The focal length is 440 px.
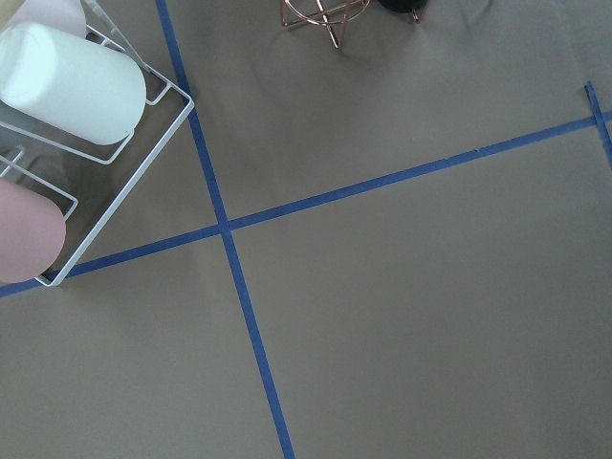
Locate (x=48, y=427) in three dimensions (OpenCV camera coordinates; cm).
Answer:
(-24.7, 18.8, 42.4)

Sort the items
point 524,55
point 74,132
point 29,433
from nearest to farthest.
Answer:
point 74,132 < point 29,433 < point 524,55

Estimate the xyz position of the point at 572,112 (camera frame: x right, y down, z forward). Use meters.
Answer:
(0.275, -0.124, 0.460)

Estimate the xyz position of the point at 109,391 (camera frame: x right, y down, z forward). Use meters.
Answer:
(-0.190, 0.154, 0.428)

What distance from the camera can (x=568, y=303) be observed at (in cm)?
44.6

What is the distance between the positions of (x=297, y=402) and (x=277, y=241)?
15.8 cm

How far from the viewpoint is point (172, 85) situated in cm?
44.2

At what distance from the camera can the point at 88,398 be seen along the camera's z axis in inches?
16.80

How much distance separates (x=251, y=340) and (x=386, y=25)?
349 mm

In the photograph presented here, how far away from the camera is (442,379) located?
1.437 feet

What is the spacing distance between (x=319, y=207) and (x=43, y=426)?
13.37 inches

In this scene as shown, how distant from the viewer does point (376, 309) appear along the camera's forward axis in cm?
44.1

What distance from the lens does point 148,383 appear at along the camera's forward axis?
0.429 m

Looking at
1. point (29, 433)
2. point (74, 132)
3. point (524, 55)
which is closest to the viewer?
point (74, 132)

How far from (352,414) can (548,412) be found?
195 mm

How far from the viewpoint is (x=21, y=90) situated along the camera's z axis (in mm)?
291

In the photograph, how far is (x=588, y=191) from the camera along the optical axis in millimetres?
454

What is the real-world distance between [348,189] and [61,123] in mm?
256

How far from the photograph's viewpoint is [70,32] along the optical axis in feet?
1.118

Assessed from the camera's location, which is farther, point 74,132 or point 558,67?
point 558,67

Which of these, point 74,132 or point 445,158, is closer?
point 74,132

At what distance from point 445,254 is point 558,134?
0.570 ft

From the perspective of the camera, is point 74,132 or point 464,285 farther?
point 464,285
